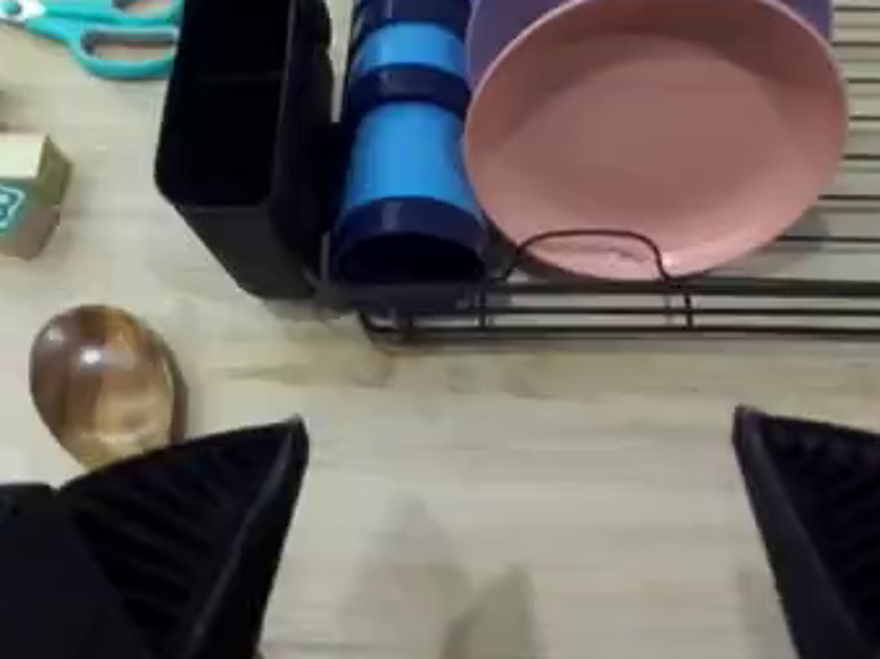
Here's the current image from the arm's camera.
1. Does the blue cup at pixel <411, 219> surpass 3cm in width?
Yes.
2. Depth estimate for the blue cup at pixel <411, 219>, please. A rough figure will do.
I'd say 44cm.
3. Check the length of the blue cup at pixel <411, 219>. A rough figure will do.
That's around 9cm.
